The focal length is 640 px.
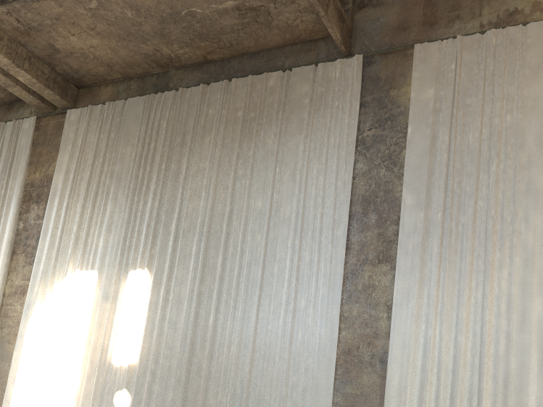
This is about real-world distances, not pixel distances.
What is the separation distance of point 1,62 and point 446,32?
9645mm

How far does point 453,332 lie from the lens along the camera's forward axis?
10.0 metres

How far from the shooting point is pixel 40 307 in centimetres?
1417

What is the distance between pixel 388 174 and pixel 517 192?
2.25 meters

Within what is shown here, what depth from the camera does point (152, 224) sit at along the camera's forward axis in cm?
1356

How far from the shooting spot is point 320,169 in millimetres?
12200

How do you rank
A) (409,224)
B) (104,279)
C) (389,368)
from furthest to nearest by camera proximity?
(104,279)
(409,224)
(389,368)

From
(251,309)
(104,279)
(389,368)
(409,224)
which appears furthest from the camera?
(104,279)

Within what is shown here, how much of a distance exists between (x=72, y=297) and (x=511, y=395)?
9.10 meters

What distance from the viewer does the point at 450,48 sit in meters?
11.9

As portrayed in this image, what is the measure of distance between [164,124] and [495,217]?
7470 mm

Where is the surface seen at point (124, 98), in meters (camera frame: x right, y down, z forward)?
(-3.56, -2.53, 15.62)

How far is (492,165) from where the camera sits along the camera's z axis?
1074cm

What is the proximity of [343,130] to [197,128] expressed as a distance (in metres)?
3.40

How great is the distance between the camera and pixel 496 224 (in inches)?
409

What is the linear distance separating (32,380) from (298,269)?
6.53 m

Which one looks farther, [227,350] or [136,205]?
[136,205]

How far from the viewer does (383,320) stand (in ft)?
35.1

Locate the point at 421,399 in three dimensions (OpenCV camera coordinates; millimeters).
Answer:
(2339, 3046, 9772)

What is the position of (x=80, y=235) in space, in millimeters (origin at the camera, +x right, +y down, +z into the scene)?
(-4396, 732, 14437)

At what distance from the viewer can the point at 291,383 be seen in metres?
10.8

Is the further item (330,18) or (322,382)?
(330,18)

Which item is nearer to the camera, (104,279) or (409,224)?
(409,224)
